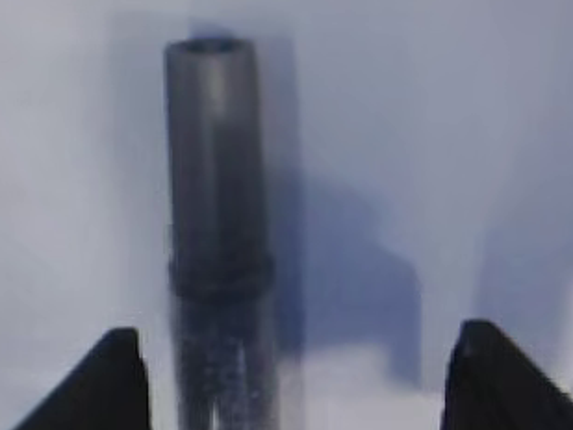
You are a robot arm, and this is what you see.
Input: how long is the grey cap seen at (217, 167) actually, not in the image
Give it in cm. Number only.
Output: 3.3
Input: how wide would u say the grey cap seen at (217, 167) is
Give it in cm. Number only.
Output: 1.1
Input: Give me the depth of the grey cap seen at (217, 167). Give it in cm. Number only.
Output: 11.2
